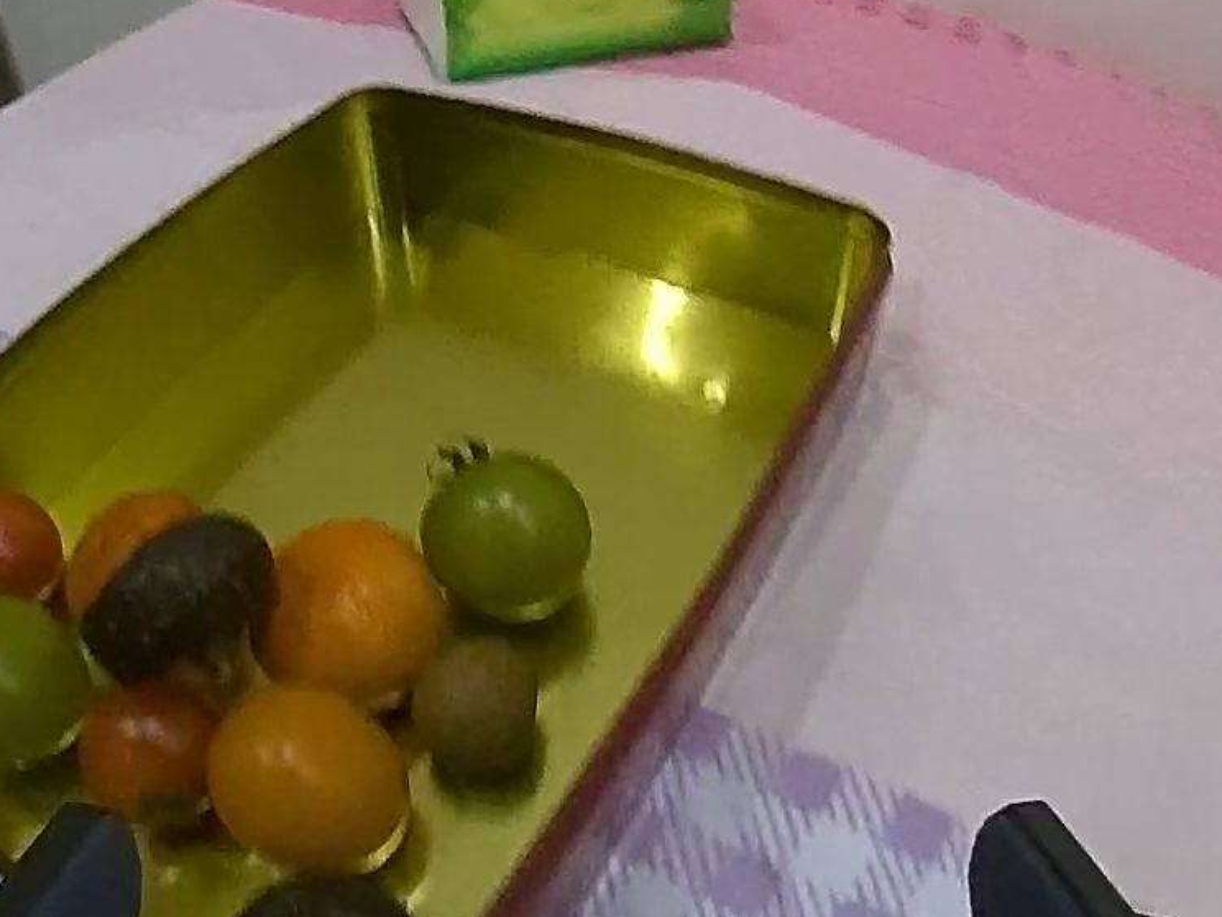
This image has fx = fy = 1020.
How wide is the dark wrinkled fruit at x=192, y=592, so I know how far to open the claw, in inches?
Just about 1.0 inches.
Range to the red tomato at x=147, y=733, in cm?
Estimated at 17.8 centimeters.
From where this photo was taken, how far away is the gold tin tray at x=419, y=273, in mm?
302 millimeters from the camera.
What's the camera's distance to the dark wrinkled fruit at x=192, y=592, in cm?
16.9 centimeters, roughly.
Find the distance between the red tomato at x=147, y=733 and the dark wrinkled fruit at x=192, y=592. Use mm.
Somewhere around 32 millimeters.
